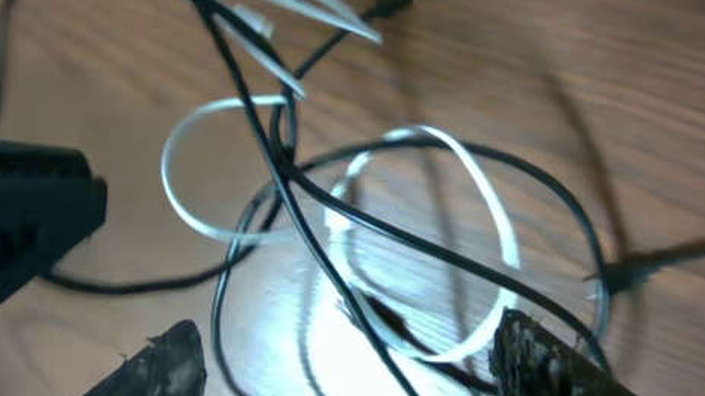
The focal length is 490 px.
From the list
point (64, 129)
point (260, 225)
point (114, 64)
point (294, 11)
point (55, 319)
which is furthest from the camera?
point (55, 319)

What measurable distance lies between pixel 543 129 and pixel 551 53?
0.036 meters

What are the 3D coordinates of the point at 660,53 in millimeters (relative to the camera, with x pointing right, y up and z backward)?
(137, 64, -221)

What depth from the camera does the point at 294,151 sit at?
286 mm

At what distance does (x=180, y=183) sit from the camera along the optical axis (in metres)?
0.318

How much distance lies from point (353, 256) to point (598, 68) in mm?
156

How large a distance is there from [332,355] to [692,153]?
21.2 cm

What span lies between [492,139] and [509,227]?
0.045 meters

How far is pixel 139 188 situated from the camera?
329 mm

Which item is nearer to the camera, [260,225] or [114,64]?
[260,225]

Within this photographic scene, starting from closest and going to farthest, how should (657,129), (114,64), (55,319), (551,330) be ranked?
(657,129) < (551,330) < (114,64) < (55,319)

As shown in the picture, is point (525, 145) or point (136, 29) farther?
point (136, 29)

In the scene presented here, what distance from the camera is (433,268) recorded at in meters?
0.266

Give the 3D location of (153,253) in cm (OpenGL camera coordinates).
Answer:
(-13.6, -3.8, -33.1)

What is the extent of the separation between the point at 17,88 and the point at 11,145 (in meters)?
0.303

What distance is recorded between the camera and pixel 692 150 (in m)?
0.221

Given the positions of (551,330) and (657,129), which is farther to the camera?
(551,330)

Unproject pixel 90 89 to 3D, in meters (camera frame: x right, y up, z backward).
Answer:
(-0.184, 0.076, -0.335)

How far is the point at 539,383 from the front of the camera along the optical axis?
0.074 metres

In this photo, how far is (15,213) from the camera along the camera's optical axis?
10.8cm

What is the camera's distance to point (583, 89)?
233 mm

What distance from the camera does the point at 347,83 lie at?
271mm

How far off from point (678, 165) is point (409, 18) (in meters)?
0.145
